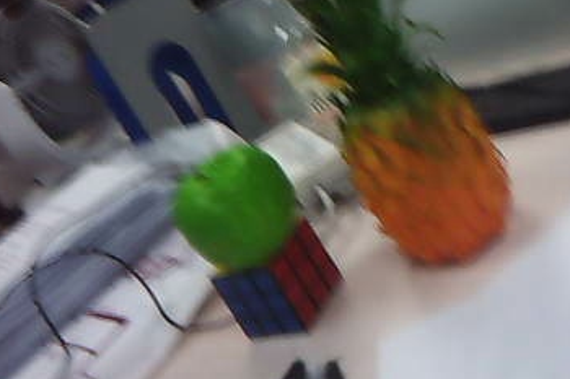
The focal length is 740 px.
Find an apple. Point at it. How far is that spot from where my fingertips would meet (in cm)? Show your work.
Where the fingertips would meet: at (313, 372), depth ≈ 9.6 cm
Apple: at (233, 204), depth ≈ 48.0 cm
Ahead = object depth - fingertip depth = 48.0 - 9.6 = 38.4 cm
Right of the fingertips ≈ -8.7 cm
Down from the fingertips ≈ 4.1 cm
Total distance = √(ahead² + right² + down²) = √(38.4² + (-8.7)² + 4.1²) = 39.6 cm
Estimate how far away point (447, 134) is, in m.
0.476
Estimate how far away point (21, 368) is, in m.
0.611
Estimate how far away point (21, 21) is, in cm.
98.2
